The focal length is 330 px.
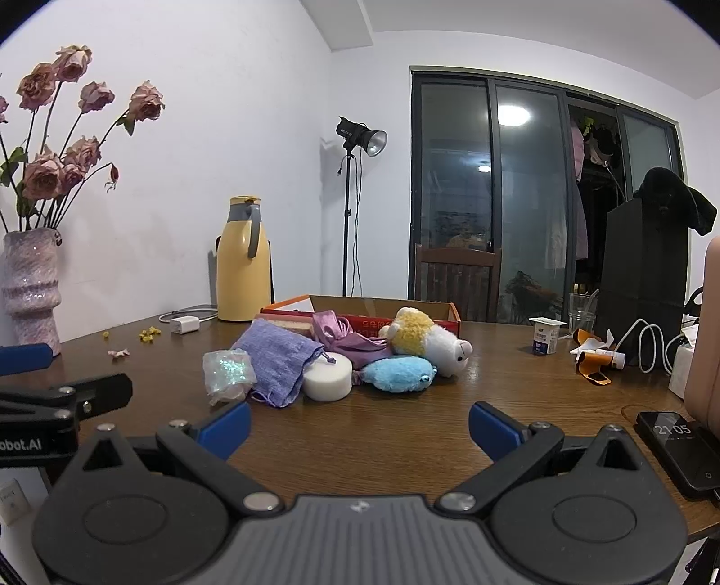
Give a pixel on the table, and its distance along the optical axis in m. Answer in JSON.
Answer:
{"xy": [405, 441], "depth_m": 0.291}

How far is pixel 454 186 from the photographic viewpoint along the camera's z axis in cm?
213.4

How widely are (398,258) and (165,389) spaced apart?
1.955 metres

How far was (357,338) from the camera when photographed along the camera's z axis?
0.412 meters

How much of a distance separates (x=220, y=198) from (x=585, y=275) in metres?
2.793

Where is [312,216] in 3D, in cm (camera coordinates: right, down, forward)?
(-31.0, -70.5, 206.0)

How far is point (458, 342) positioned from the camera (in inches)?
16.77

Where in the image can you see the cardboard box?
(392, 309)

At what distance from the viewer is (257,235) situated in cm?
72.8

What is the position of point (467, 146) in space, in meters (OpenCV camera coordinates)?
(0.756, -1.272, 2.048)

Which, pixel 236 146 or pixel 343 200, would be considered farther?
pixel 343 200

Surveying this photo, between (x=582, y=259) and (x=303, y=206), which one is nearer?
(x=303, y=206)

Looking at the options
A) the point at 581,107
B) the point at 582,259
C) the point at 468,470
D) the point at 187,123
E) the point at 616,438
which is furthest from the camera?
the point at 582,259

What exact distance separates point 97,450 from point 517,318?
8.153 feet

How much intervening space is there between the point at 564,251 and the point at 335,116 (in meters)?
1.903

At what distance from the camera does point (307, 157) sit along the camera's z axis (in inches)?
72.41

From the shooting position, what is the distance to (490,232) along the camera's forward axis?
6.984ft

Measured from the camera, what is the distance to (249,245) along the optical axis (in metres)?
0.730

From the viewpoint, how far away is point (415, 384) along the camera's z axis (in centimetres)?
38.4
